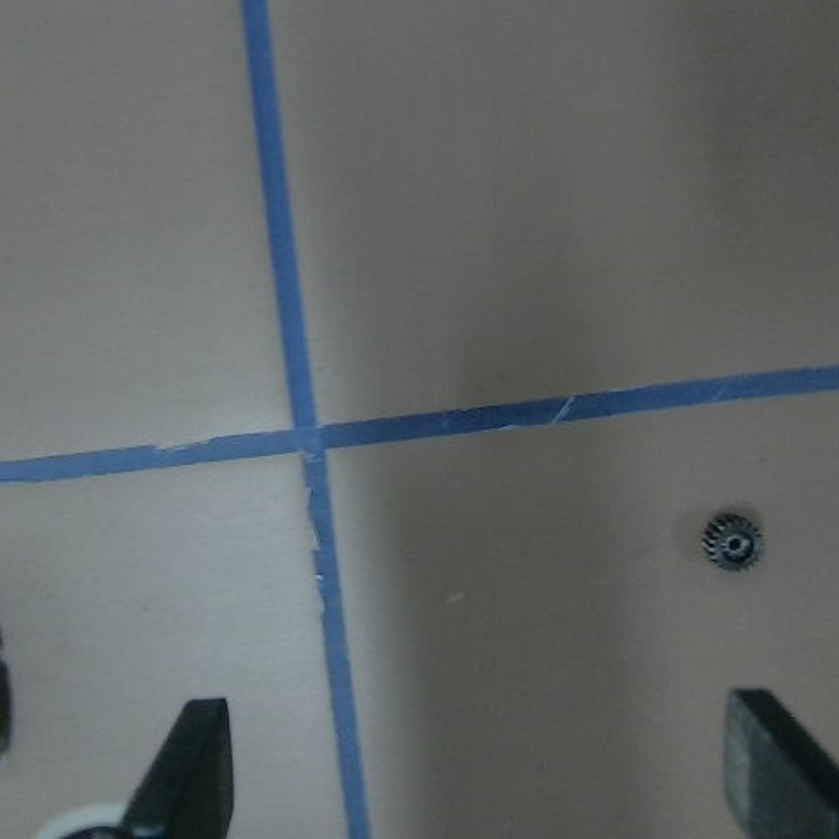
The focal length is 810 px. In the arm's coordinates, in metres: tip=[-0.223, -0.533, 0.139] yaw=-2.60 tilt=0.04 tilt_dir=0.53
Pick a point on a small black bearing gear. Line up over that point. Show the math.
Small black bearing gear: pixel (731, 537)
Where the gripper would land: (458, 514)
Gap right in the picture ~ 0.110 m
Gap up in the picture ~ -0.010 m
Picture right, in the arm's axes = (cos(yaw), sin(yaw)) = (cos(-2.60), sin(-2.60)) = (-0.857, -0.516)
Picture up, in the arm's axes = (-sin(yaw), cos(yaw)) = (0.516, -0.857)
Move = gap right * picture right + gap up * picture up = 0.110 * (-0.857, -0.516) + (-0.010) * (0.516, -0.857) = (-0.099, -0.048) m
Goal = tip + move = (-0.223, -0.533) + (-0.099, -0.048) = (-0.322, -0.581) m
Distance to move = sqrt((-0.099)**2 + (-0.048)**2) = 0.110 m
Already lined up (within 0.02 m)? 0.110 >= 0.02, so no
